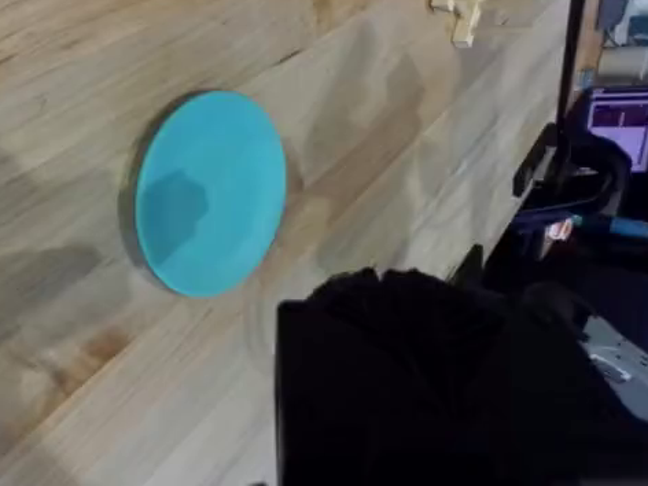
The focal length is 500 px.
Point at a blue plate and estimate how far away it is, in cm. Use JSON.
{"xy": [210, 191], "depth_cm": 27.9}
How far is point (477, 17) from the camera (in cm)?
48.8
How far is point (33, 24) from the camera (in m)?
0.19
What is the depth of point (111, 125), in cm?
22.8
